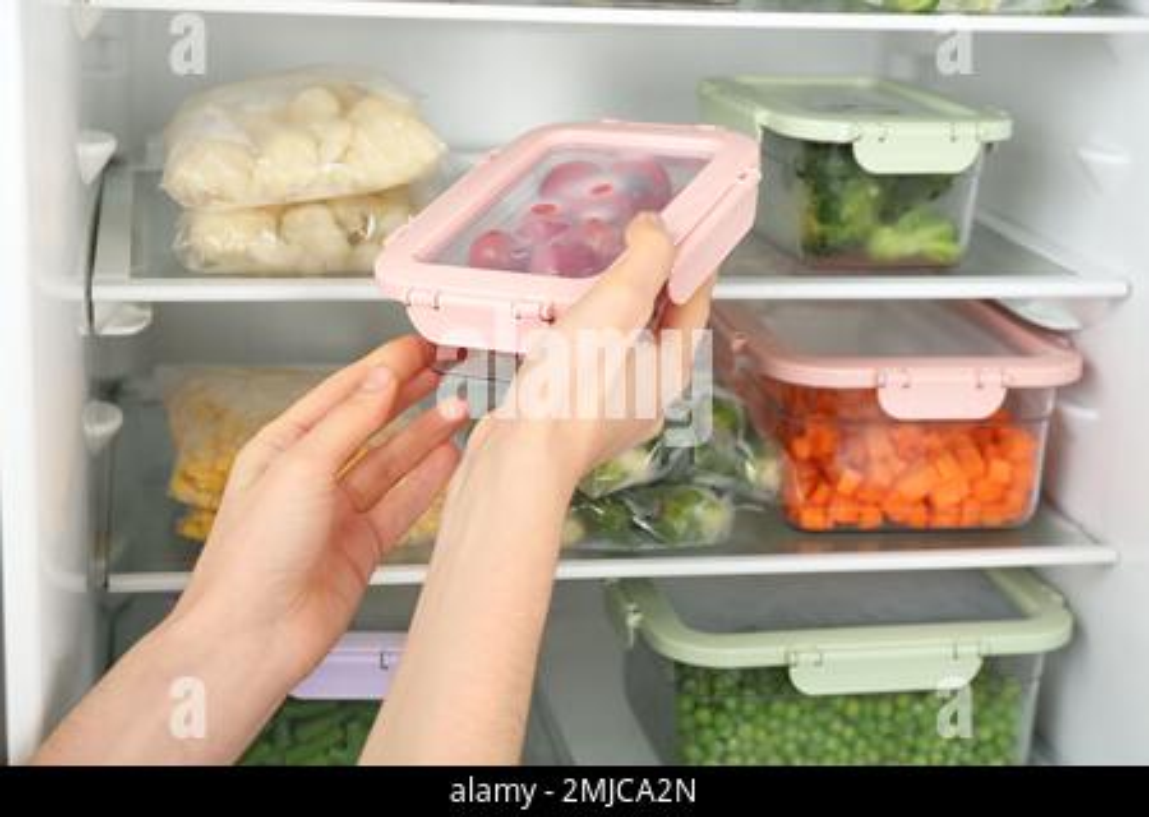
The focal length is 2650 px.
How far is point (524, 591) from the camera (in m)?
0.928
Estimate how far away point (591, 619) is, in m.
1.496
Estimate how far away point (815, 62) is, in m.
1.451
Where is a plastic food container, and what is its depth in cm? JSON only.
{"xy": [838, 667], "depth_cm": 130.7}
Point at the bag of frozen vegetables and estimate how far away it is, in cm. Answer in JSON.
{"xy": [652, 519], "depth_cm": 129.1}
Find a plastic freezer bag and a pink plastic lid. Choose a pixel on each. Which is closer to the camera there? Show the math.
Plastic freezer bag: pixel (231, 427), depth ≈ 126.9 cm
Pink plastic lid: pixel (565, 225), depth ≈ 110.3 cm
Depths: 110.3 < 126.9
Closer: pink plastic lid
